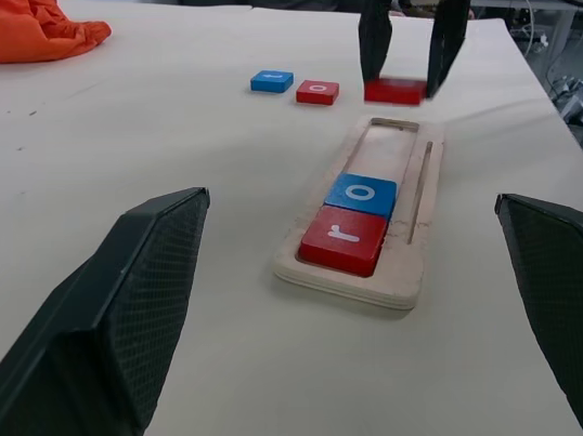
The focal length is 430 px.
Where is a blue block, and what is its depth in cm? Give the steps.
Pixel: (271, 79)
Edge pixels: (250, 81), (293, 81)
Size in pixels = 293 - 250 = 43 px
Physical size ≈ 3.5 cm
Distance = focal length · physical size / size in pixels = 430 · 3.5 / 43 = 35.0 cm
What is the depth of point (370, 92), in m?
0.279
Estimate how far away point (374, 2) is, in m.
0.266
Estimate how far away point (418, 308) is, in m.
0.156
